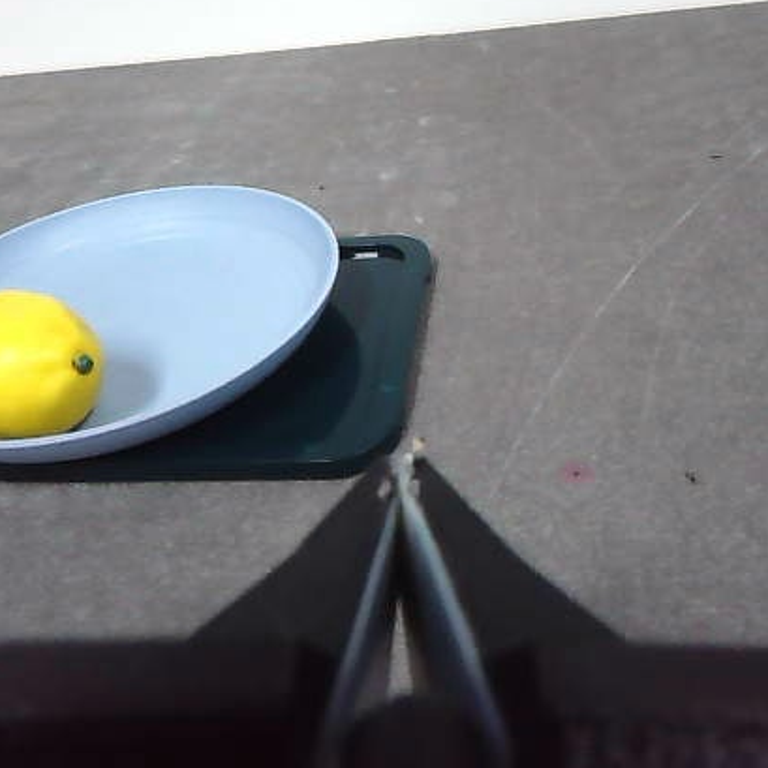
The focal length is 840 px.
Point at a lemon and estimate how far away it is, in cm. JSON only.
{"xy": [6, 365], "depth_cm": 29.5}
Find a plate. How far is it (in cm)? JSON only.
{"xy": [199, 284], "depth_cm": 40.4}
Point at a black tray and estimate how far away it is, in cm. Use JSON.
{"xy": [329, 412], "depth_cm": 32.6}
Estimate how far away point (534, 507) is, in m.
0.28
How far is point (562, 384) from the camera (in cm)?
33.0
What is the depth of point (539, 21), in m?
0.71
